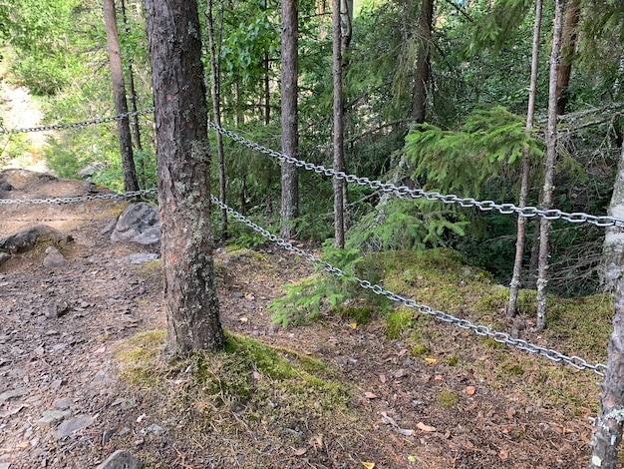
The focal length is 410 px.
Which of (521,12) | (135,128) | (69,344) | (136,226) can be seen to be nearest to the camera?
(69,344)

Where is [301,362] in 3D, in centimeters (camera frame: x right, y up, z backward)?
(-9, -105, -340)

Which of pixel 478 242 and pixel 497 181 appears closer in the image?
pixel 497 181

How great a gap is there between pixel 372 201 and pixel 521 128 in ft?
13.8

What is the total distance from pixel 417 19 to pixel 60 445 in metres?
6.22

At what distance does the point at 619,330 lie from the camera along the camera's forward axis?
1691mm

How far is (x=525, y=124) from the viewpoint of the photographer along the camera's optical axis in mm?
3684

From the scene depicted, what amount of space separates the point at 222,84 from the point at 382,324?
6.22 m

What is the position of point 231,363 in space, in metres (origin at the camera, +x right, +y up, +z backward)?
(-0.56, -0.90, -2.88)

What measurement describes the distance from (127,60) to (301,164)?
7577mm

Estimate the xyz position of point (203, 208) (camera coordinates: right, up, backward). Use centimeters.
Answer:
(-70, 17, -269)

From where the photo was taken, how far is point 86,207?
8.01m

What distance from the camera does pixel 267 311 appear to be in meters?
4.74

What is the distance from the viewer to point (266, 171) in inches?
305

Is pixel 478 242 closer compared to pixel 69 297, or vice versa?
pixel 69 297

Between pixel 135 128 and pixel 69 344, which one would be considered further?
pixel 135 128

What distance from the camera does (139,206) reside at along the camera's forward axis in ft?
23.7

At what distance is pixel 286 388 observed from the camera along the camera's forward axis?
2920mm

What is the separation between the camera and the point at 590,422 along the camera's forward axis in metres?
2.96

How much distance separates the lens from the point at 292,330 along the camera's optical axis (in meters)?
4.33

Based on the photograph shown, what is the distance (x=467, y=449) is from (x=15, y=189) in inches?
396

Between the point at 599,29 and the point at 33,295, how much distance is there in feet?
21.8

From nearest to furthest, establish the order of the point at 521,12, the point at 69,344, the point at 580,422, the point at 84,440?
the point at 84,440 → the point at 580,422 → the point at 69,344 → the point at 521,12
